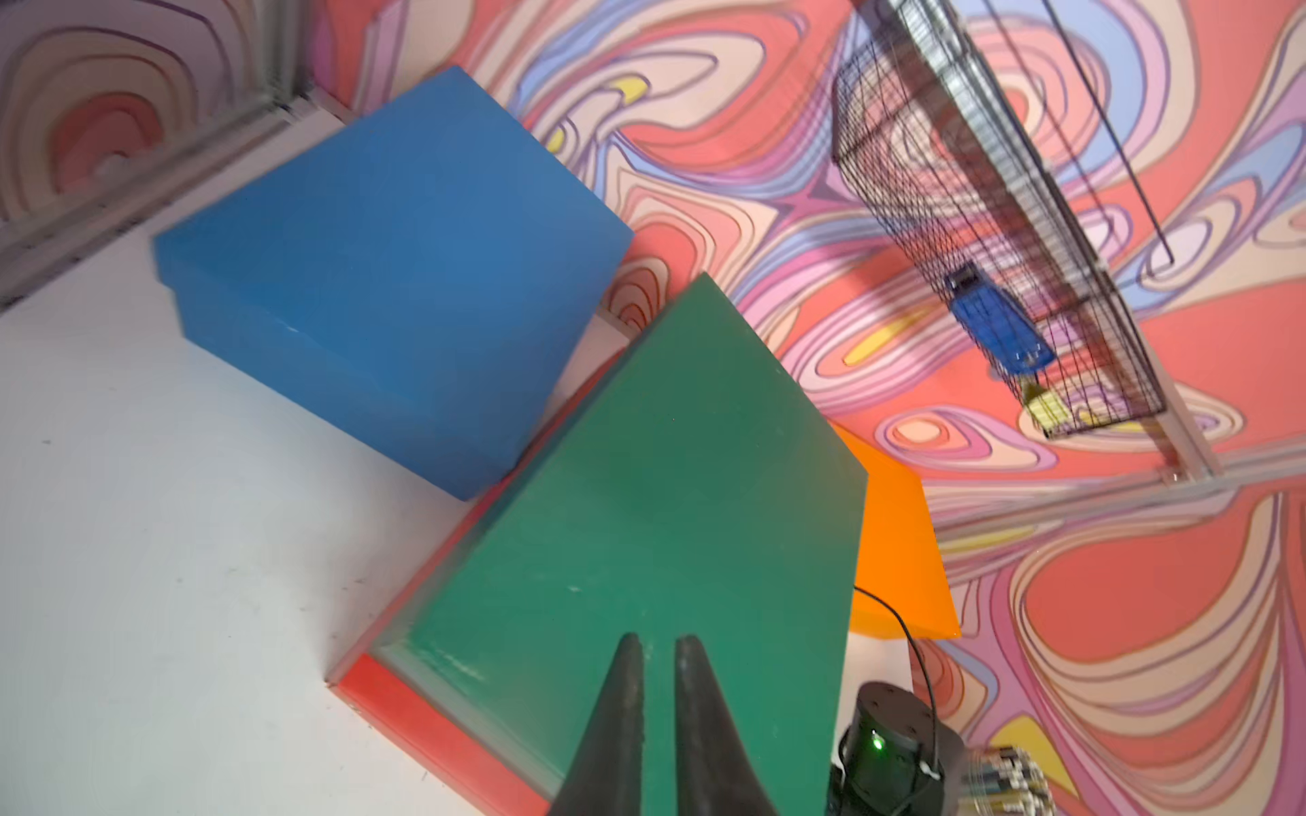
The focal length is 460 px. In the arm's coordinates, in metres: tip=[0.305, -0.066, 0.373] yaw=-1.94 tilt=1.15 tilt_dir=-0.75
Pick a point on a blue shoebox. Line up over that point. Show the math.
Blue shoebox: pixel (396, 279)
Going straight down, the gripper lands at: (453, 677)
Error right in the image ≈ -0.058 m
Error up in the image ≈ 0.253 m
Image right, in the arm's axes = (cos(yaw), sin(yaw)) = (cos(-1.94), sin(-1.94)) = (-0.361, -0.933)
Image up, in the arm's axes = (-sin(yaw), cos(yaw)) = (0.933, -0.361)
Move = error right × image right + error up × image up = -0.058 × (-0.361, -0.933) + 0.253 × (0.933, -0.361) = (0.257, -0.037) m
Target = tip + move = (0.305, -0.066) + (0.257, -0.037) = (0.562, -0.103) m
Distance to move = √(0.257² + (-0.037)²) = 0.260 m
Already lined up (within 0.02 m)? 0.260 ≥ 0.02, so no
